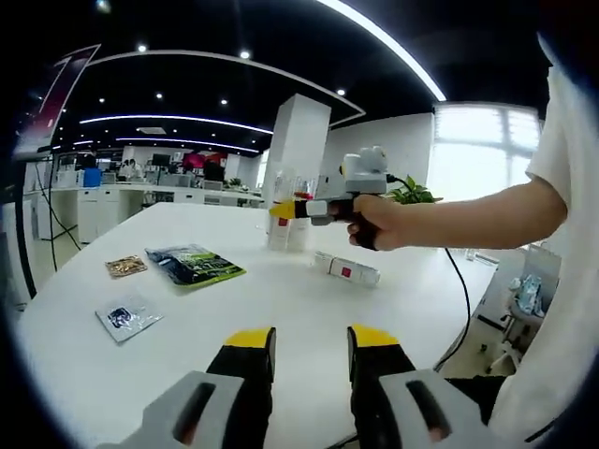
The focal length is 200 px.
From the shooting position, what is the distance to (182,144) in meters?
4.679

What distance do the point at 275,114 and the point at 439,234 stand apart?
4.417 m

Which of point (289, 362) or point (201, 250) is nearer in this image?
point (289, 362)

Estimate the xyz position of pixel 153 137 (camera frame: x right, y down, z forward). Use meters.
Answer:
(-4.645, -2.962, 4.044)

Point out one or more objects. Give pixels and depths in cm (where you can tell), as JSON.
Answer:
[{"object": "big white table", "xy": [281, 309], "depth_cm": 20.6}, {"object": "small clear sachet", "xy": [128, 316]}, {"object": "red label", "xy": [345, 270], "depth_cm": 32.0}, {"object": "dark green pouch", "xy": [196, 265], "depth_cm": 25.2}, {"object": "small brownish packet", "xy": [125, 267]}]

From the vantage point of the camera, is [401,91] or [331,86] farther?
[331,86]

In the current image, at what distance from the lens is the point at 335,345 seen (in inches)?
6.28

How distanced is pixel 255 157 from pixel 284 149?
8.960ft

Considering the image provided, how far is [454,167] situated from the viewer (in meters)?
1.889

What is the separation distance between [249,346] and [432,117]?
3.201 metres

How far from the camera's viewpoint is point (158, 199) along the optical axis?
2635 millimetres

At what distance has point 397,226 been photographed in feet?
0.840

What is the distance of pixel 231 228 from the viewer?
21.10 inches

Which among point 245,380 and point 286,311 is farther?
point 286,311

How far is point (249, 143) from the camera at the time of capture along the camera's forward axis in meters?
5.061

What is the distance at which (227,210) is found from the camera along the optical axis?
34.47 inches

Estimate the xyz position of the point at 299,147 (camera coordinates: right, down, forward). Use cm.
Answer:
(-12.2, -136.6, 283.2)
